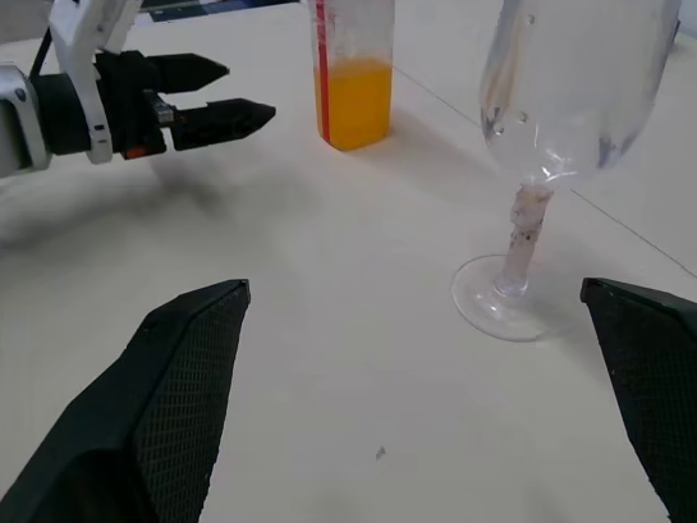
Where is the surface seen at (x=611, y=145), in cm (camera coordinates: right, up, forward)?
(10.5, 4.6, 19.4)

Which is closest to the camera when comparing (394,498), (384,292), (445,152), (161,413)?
(161,413)

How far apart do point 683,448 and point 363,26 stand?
352 millimetres

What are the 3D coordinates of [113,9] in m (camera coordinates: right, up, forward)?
(-0.128, 0.137, 0.270)

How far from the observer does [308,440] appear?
0.235m

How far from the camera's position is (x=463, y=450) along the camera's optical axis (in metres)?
0.226

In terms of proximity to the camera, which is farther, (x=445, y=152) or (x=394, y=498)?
(x=445, y=152)

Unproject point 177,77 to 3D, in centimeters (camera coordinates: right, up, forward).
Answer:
(-12.2, 13.1, 35.7)

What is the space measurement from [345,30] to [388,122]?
0.308 feet

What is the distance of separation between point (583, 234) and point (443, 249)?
3.86 inches

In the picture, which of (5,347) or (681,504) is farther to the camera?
(5,347)

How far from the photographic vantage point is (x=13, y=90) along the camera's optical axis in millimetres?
273

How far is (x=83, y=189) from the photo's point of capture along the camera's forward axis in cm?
37.8

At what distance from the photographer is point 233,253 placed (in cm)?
32.6

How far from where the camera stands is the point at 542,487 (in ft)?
0.694

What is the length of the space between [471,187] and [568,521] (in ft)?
0.781

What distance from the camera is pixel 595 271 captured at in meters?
0.306

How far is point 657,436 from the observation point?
77mm

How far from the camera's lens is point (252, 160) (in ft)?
1.338

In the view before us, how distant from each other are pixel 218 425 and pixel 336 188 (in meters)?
0.305

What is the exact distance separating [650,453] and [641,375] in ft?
0.040

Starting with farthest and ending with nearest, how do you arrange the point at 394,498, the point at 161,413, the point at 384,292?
the point at 384,292, the point at 394,498, the point at 161,413
